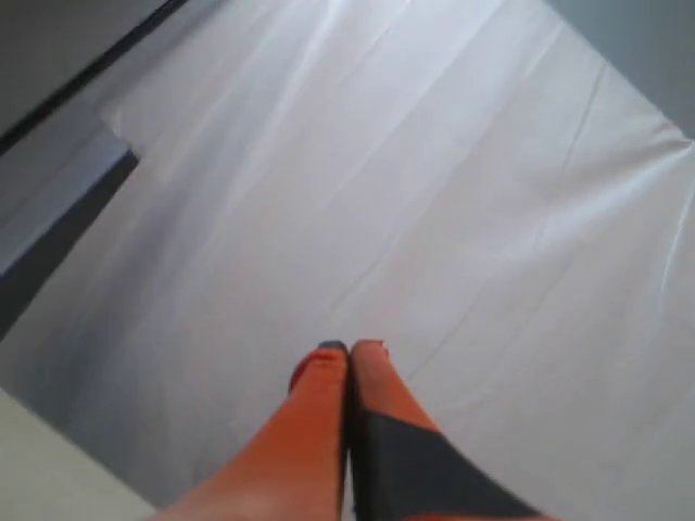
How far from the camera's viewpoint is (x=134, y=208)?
81.8 cm

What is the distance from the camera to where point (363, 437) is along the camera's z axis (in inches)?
3.36

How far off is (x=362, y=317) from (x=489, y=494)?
2.485ft

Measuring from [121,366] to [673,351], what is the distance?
0.838 meters

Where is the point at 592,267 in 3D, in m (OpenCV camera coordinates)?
(0.386, 0.049, 0.842)

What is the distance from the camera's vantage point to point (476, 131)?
85.5 centimetres

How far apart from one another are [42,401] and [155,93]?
489mm

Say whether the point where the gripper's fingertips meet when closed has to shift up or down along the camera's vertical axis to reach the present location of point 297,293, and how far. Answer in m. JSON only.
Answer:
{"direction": "down", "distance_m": 0.055}

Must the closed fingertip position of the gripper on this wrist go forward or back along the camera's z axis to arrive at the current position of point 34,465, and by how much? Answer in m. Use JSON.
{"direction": "forward", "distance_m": 0.449}

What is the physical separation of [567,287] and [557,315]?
4.7 cm

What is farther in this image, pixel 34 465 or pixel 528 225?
pixel 528 225

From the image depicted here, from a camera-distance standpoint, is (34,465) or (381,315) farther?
(381,315)

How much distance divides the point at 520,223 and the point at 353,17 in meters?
0.424

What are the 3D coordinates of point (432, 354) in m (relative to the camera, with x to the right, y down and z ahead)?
(0.132, 0.178, 0.809)

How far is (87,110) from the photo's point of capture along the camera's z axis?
2.963 feet

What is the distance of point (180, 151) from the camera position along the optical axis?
32.51 inches

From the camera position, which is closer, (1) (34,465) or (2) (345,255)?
(1) (34,465)

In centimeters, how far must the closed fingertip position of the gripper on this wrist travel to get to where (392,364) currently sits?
70.7

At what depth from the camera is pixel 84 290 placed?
80.8 centimetres

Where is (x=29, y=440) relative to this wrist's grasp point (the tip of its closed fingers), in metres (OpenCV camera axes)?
(-0.353, 0.195, 0.482)

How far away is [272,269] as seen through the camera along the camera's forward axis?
81.4cm

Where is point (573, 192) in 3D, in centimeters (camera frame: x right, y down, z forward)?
(36.6, -7.0, 86.3)

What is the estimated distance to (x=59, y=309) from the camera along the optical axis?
0.806 m

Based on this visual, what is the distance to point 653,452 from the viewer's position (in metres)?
0.812

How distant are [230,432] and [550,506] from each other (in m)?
0.485
